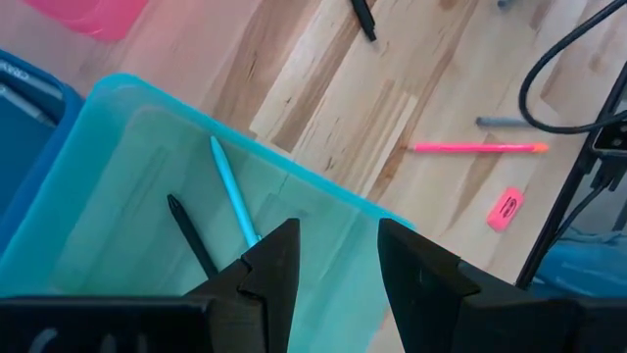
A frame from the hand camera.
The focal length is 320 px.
1. Toward the grey pen @ (x=14, y=98): must the dark pen @ (x=190, y=233) shift left or right in the frame?
left
2. Does steering the gripper right carry it away from the teal pen @ (x=233, y=192)? Reply YES or NO.
YES
3. To place the dark pen @ (x=190, y=233) at the grey pen @ (x=14, y=98), would a person move it down or up in the picture?
up
